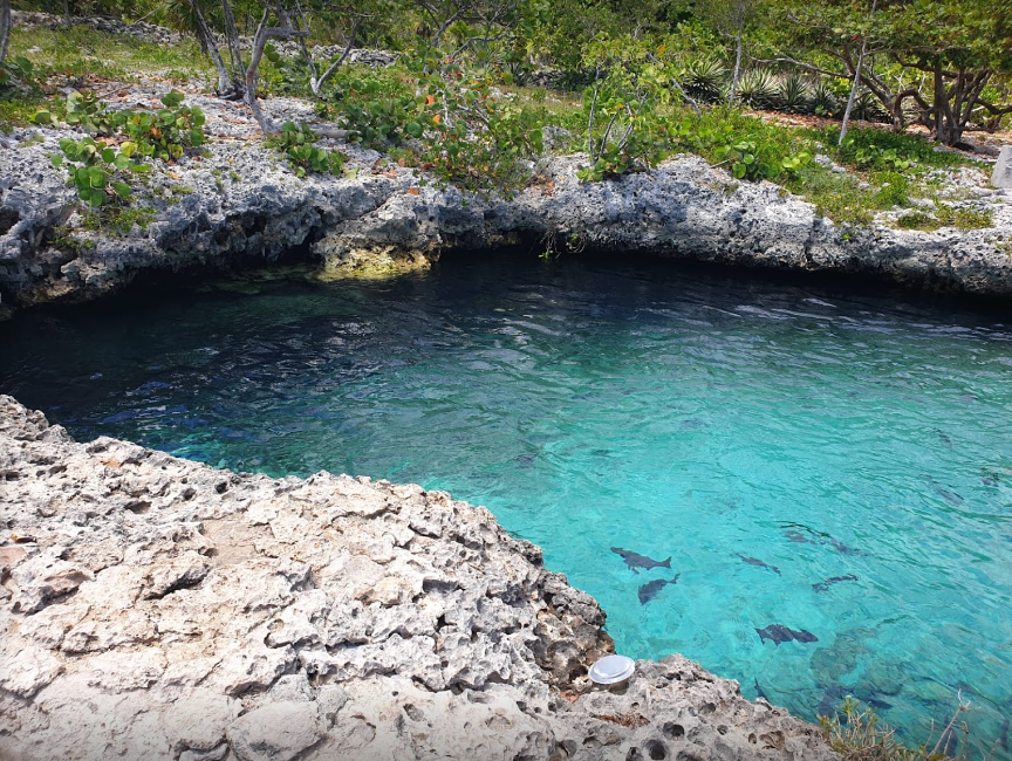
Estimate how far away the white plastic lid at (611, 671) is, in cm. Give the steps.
Edge pixels: (587, 673), (635, 666)
True size: about 28.0 cm
Size in pixels = sqrt((635 - 587)^2 + (673 - 666)^2) = 49 px
Focal length: about 650 px
Depth = focal length * true size / size in pixels = 650 * 28.0 / 49 = 371.4 cm
